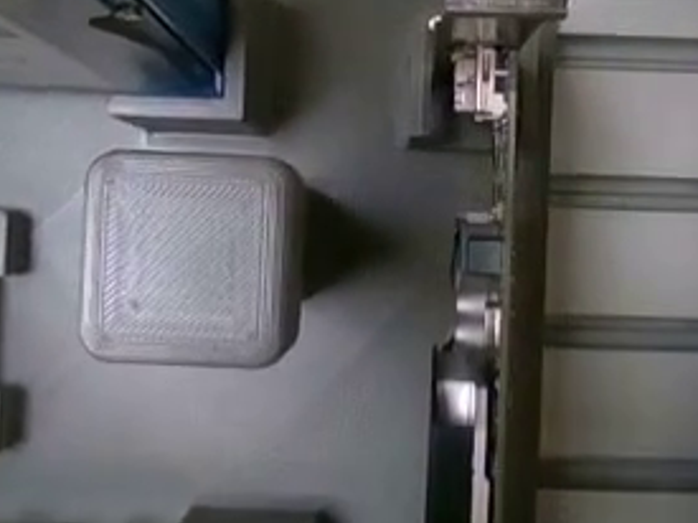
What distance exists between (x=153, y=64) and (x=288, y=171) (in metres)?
0.10

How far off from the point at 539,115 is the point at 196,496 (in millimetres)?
139

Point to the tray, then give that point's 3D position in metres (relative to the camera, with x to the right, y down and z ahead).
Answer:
(62,455), at (-0.078, 0.053, 0.280)

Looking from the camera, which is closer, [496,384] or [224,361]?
[224,361]

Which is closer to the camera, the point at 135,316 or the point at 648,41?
the point at 135,316

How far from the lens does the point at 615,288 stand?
10.90 inches

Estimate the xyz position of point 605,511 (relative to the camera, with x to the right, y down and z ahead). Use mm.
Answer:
(72, 70, 279)

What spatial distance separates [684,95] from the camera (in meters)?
0.27

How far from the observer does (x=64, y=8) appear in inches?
7.08

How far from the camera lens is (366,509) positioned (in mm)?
278

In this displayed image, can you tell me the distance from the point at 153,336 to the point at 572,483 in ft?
0.58

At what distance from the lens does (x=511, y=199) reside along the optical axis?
202 millimetres

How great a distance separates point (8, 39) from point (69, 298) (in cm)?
9.0

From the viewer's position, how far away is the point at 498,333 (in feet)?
0.66

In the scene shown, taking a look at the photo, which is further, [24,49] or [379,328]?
[379,328]

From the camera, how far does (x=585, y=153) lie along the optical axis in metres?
0.28

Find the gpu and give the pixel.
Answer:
[516,326]

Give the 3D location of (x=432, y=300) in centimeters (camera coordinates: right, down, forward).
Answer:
(2.3, 1.1, 27.5)

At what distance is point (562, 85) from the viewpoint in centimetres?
27.6
